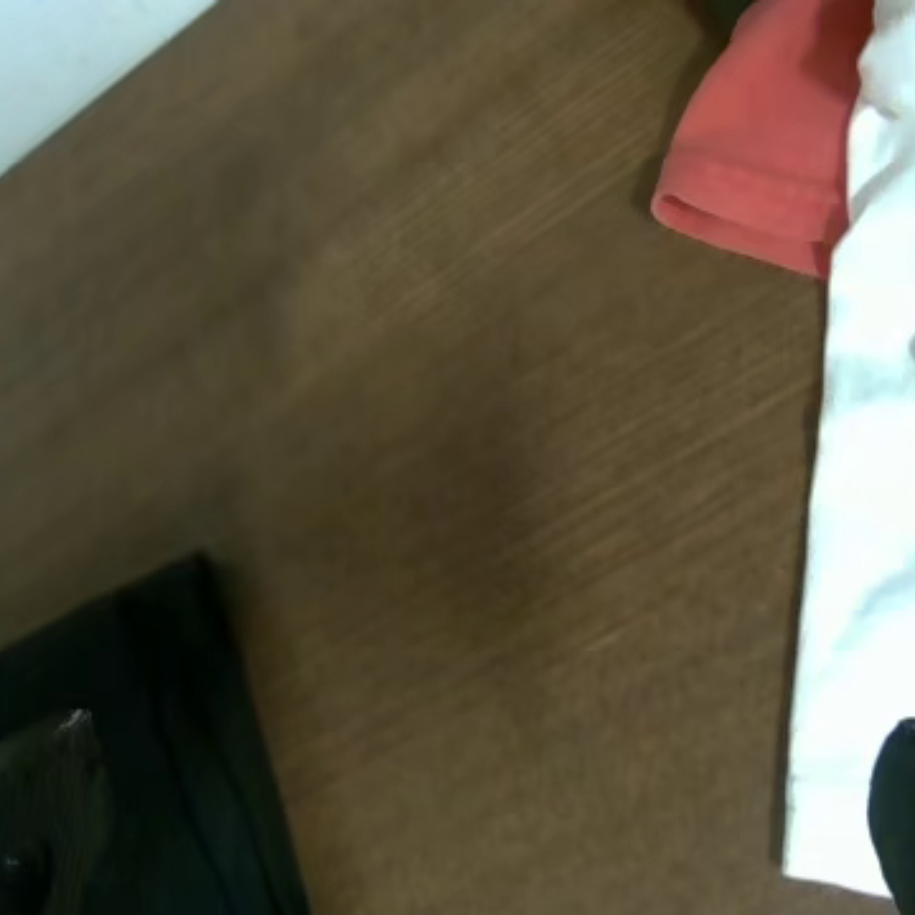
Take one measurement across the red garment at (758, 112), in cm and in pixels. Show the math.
True size ≈ 3.8 cm
Opposite edges: (696, 93), (844, 139)
Apparent size = √((844 − 696)² + (139 − 93)²) = 155 px
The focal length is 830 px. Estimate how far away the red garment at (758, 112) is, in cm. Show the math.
Depth = focal length × true size / apparent size = 830 × 3.8 / 155 = 20.3 cm
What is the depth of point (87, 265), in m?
0.288
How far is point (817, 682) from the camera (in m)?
0.183
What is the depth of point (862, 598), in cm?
18.3
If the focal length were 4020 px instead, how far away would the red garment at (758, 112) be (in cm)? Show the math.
Depth = focal length × true size / apparent size = 4020 × 3.8 / 155 = 98.6 cm
